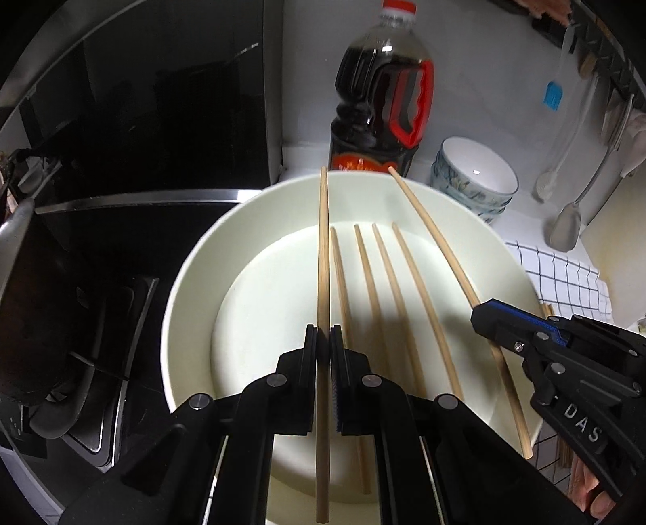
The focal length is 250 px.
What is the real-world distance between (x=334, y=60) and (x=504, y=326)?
321mm

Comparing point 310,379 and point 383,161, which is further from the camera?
point 383,161

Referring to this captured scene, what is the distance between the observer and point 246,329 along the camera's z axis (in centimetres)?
18.7

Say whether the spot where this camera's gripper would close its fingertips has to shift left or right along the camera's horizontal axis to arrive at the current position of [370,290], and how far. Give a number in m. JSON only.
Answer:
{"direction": "right", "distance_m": 0.042}

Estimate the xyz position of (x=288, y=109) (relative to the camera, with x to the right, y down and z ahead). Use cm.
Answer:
(-4.7, -21.9, 28.6)

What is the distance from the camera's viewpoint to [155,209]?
29.5 cm

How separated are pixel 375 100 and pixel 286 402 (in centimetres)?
23.5

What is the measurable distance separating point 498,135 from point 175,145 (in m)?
0.455

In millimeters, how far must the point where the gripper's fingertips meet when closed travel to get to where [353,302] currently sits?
82

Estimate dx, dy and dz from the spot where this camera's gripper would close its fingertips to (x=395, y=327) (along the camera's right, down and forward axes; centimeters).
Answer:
(6.1, 1.3, 6.6)

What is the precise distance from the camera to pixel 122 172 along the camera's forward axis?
0.874 ft

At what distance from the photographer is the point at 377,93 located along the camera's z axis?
0.584 feet

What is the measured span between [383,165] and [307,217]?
0.308 feet

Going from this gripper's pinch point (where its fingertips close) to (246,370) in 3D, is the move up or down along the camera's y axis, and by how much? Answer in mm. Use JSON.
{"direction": "down", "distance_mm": 41}

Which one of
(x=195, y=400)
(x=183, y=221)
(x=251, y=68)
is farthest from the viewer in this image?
(x=183, y=221)

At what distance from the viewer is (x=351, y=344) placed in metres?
0.188

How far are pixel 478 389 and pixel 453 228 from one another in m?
0.157

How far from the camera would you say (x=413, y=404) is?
0.070 meters

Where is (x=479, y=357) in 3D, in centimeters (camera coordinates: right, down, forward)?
(14.3, 8.0, 18.4)

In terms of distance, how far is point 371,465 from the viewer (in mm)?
133

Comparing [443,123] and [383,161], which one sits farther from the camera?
[443,123]

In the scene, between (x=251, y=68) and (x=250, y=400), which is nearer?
(x=250, y=400)

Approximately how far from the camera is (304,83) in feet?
0.830

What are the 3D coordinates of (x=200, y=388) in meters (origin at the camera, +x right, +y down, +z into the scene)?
(-0.083, 0.081, 0.140)

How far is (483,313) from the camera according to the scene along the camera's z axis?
11.8 cm

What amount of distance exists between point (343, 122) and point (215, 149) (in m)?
0.153

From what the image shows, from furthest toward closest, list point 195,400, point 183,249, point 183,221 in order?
point 183,221, point 183,249, point 195,400
